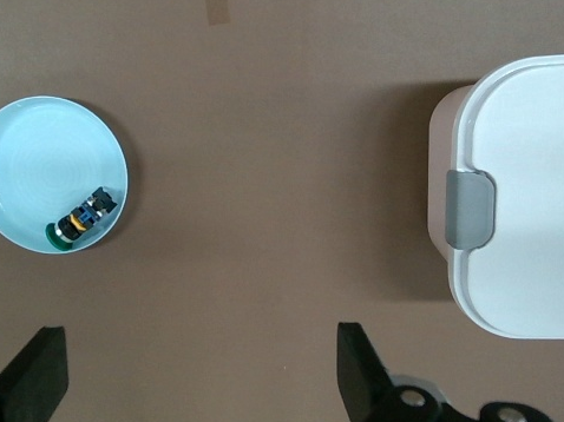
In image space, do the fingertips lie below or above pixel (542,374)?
The fingertips appear above pixel (542,374) in the image.
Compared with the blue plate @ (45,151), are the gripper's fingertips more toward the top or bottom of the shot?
The gripper's fingertips are closer to the bottom edge than the blue plate @ (45,151).
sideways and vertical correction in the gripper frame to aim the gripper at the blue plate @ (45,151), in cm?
It's 21.2 cm left and 3.9 cm up.
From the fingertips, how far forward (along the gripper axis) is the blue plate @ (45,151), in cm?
37.8 cm along the approach axis.
